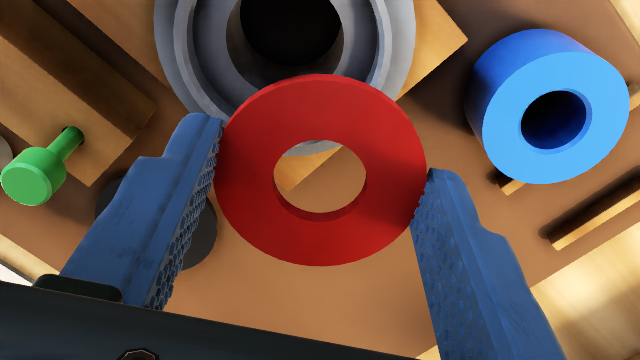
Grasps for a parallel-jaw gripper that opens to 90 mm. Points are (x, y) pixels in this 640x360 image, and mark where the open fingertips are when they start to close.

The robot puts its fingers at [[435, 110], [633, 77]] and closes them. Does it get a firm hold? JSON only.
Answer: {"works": true}

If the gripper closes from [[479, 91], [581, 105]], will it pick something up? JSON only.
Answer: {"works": false, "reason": "too_narrow"}

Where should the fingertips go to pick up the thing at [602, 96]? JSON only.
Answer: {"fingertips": [[459, 156], [613, 29]]}

